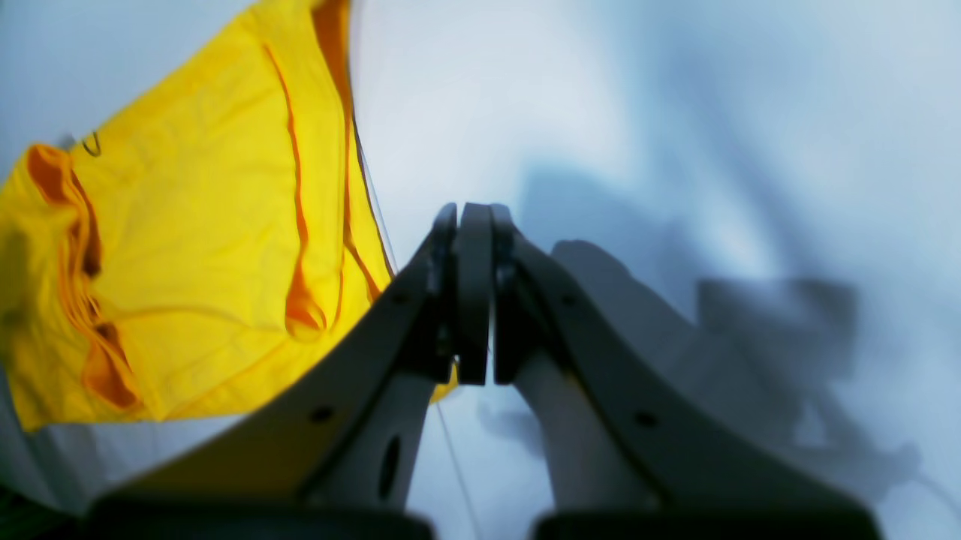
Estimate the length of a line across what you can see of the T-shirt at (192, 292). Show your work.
Actual size ≈ 20.8 cm
Edge pixels: (159, 84), (212, 415)
Size in the image = √((212 - 159)² + (415 - 84)²) = 335 px
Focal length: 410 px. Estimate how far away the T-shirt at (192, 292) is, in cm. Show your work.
Depth = focal length × actual size / size in the image = 410 × 20.8 / 335 = 25.5 cm
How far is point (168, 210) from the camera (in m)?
0.255
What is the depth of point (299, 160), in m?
0.209
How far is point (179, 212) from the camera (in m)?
0.251
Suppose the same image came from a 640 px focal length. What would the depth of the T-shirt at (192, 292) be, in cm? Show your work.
Depth = focal length × actual size / size in the image = 640 × 20.8 / 335 = 39.7 cm
